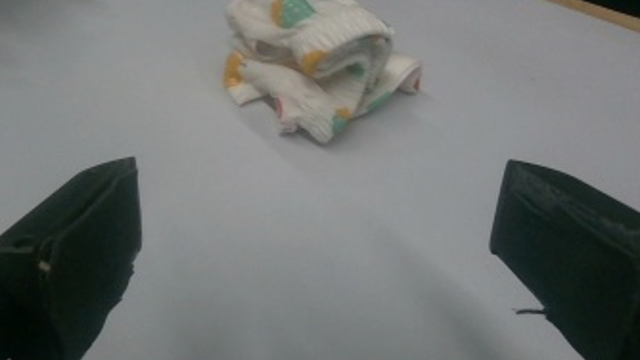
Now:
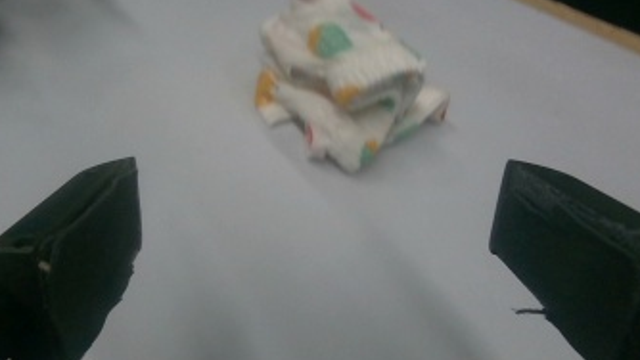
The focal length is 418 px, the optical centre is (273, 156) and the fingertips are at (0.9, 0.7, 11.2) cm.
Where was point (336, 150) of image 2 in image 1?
[307, 121]
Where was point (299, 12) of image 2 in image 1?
out of view
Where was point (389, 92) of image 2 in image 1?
[357, 57]
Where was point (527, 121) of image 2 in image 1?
[504, 90]
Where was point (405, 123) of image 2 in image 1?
[377, 92]
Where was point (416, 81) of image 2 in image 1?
[384, 44]
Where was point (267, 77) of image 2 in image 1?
[235, 58]
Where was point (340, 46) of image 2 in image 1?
[302, 14]
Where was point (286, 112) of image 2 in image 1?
[256, 90]
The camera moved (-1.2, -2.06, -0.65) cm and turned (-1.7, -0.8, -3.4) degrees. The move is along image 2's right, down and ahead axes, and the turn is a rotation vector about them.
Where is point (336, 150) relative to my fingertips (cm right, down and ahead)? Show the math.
Match in image 1: (307, 121)
Lens distortion: small
Corrected for the turn = (307, 121) rotated by (1.7, 0.8, 3.4) degrees = (315, 111)
Disparity in y = 111 - 150 = -39 px
Pixels from centre = 111 - 156 = -45 px
Depth = (focal length × move down - pixels from centre × move ahead) / disparity = (418 × (-2.06) - (-45) × (-0.65)) / (-39) = (-861.08 - 29.25) / (-39) = -890.33 / (-39) = 22.8 cm
Right of the camera = (x - centre x) × depth / focal length = (336 - 273) × 22.8 / 418 = 3.4 cm
Down from the camera = (y - centre y) × depth / focal length = (150 - 156) × 22.8 / 418 = -0.3 cm
From the fingertips = (right, down, depth) - fingertips = (3.4, -0.3, 22.8) - (0.9, 0.7, 11.2) = (2.5, -1.0, 11.6) cm
Is that point where the fingertips would close? no
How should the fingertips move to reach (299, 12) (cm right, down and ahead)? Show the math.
Match in image 1: out of view, so can't triangulate
Estimated depth ≈ 24.3 cm
Right of the camera = (x - centre x) × depth / focal length = (299 - 273) × 24.3 / 418 = 1.5 cm
Down from the camera = (y - centre y) × depth / focal length = (12 - 156) × 24.3 / 418 = -8.4 cm
From the fingertips = (right, down, depth) - fingertips = (1.5, -8.4, 24.3) - (0.9, 0.7, 11.2) = (0.6, -9.1, 13.1) cm
Is that point where the fingertips would close? no
